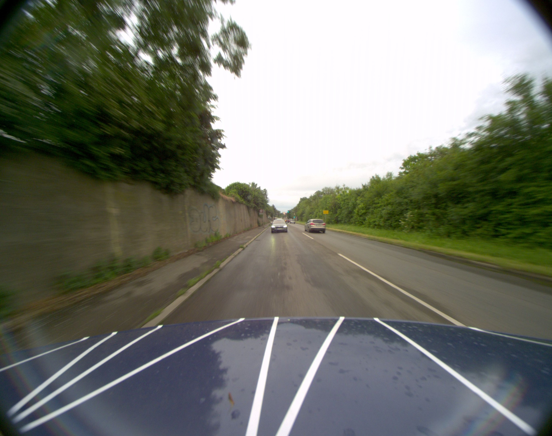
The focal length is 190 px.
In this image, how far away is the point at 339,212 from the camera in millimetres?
33257

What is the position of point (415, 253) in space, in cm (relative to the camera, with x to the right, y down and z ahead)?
(672, 163, 938)

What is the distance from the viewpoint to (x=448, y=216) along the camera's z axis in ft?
43.8

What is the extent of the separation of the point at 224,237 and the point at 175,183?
22.9 ft

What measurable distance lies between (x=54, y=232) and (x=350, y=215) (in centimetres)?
3049

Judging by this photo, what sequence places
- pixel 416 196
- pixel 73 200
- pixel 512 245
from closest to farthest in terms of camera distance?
pixel 73 200 → pixel 512 245 → pixel 416 196

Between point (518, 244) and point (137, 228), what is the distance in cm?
1608

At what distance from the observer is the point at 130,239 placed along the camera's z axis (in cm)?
542

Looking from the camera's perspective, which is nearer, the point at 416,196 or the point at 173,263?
the point at 173,263

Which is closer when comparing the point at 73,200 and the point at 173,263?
the point at 73,200

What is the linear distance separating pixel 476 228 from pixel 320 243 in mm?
8682

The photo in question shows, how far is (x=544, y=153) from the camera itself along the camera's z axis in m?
7.92

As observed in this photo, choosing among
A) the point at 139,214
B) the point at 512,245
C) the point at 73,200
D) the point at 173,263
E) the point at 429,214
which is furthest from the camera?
the point at 429,214

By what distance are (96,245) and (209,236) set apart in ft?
23.1

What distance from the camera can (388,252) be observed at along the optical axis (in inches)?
377

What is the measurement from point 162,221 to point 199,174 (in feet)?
12.0

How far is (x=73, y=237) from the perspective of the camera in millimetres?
3933

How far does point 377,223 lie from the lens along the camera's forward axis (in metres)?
21.1

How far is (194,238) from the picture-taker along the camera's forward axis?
938 centimetres

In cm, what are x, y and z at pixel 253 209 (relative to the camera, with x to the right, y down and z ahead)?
(-397, -175, 3228)

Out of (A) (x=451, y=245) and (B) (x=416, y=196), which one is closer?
(A) (x=451, y=245)

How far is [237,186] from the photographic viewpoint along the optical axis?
26078 mm

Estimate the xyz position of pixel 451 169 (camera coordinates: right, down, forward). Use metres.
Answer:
(10.15, -2.96, 11.28)
